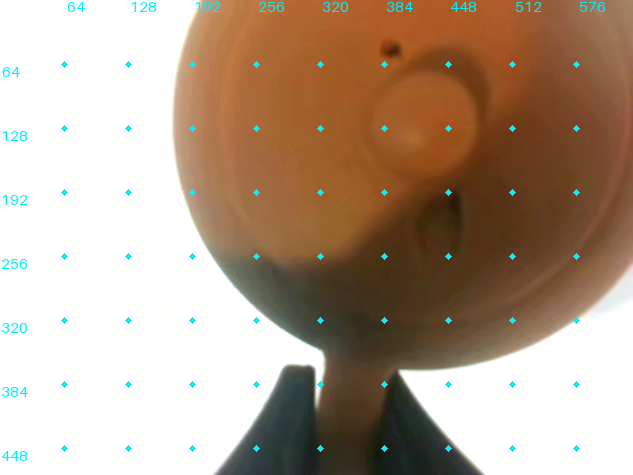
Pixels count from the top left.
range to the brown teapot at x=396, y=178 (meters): 0.153
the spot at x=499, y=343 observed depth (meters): 0.164
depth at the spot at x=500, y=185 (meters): 0.153
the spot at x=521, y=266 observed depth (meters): 0.157
